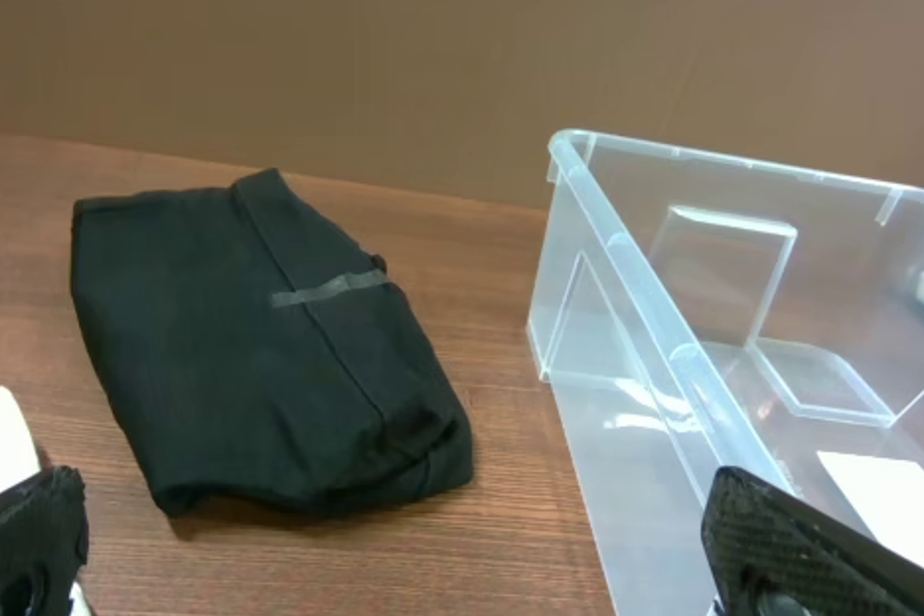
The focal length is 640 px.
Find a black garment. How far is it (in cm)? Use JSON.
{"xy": [287, 407], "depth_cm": 29.3}
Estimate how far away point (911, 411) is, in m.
0.412
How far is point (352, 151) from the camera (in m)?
0.602
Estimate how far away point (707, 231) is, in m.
0.424
